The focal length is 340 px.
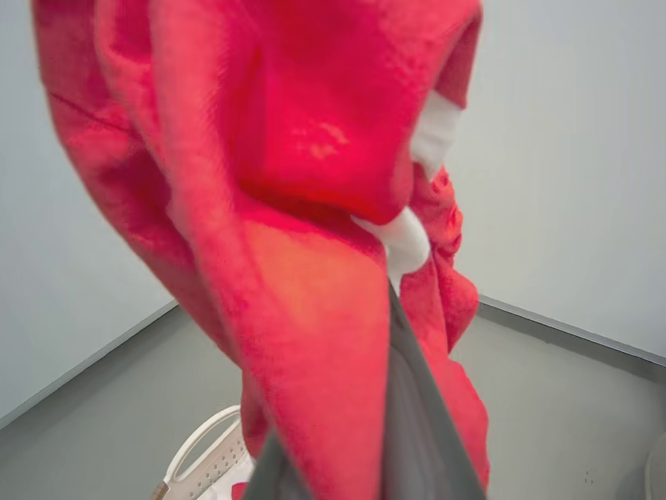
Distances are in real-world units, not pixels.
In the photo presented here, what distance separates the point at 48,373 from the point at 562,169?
35.53 inches

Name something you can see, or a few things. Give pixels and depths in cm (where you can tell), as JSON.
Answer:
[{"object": "clothing", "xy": [295, 208]}, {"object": "basket handle", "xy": [200, 435], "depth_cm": 41.3}]

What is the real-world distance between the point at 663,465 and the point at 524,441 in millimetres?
204

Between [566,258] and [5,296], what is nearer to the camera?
[5,296]

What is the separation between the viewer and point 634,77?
418 millimetres

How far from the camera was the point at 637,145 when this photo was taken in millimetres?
450

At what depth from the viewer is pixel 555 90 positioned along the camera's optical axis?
0.474 meters

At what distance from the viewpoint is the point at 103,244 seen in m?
0.580

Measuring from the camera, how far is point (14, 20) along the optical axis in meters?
0.405

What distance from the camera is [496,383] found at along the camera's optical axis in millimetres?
626

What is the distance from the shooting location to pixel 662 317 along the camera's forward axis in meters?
0.537

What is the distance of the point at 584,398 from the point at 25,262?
3.099 ft

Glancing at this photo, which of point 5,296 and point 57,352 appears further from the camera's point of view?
point 57,352

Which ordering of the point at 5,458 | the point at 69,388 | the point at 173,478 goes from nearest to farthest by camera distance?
the point at 173,478 < the point at 5,458 < the point at 69,388

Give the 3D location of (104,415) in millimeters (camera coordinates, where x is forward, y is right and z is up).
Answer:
(606, -402, -292)

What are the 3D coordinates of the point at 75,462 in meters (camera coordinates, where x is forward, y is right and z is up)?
(0.540, -0.408, -0.338)

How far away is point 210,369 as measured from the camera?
2.227ft

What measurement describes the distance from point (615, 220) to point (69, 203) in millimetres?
846
